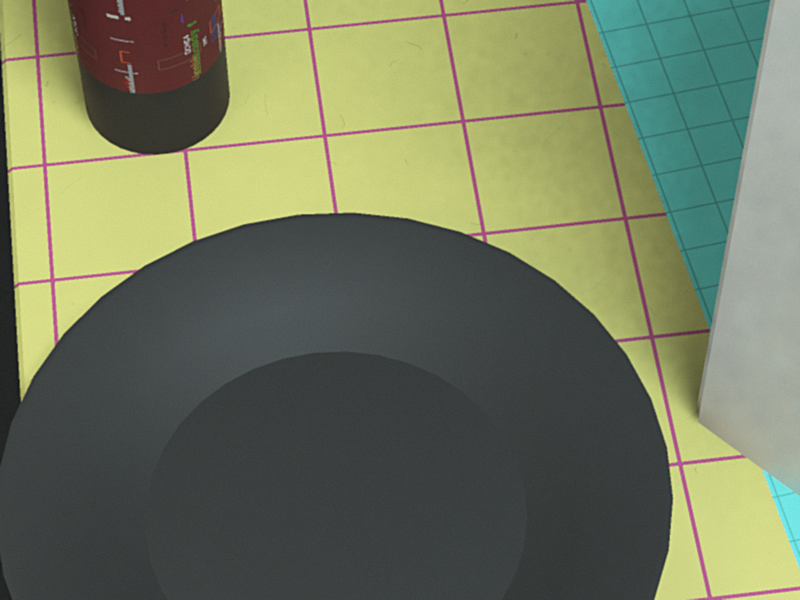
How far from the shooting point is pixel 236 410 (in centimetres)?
96.6

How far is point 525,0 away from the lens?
42.74 inches

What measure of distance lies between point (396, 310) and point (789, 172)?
0.21 meters

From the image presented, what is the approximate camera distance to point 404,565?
3.049 ft

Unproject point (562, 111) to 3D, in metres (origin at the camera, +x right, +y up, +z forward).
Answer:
(0.067, 0.078, 1.052)

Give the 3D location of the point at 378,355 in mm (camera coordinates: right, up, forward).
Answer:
(-8, -21, 980)

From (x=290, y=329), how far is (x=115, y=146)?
0.395 feet

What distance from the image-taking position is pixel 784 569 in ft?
3.06

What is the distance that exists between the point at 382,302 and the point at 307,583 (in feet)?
0.40

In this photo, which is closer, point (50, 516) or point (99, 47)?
point (50, 516)

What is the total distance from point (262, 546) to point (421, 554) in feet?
0.19

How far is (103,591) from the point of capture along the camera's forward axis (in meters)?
0.92

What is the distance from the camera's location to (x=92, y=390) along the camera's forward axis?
95.7cm

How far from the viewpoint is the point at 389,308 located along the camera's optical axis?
985 mm

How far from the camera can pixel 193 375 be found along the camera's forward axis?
97.2cm

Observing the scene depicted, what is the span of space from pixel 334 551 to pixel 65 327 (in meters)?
0.15

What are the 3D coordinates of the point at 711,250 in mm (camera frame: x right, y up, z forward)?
(124, 20, 1012)

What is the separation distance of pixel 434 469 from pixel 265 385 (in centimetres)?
7.4

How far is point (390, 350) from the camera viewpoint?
0.98 metres
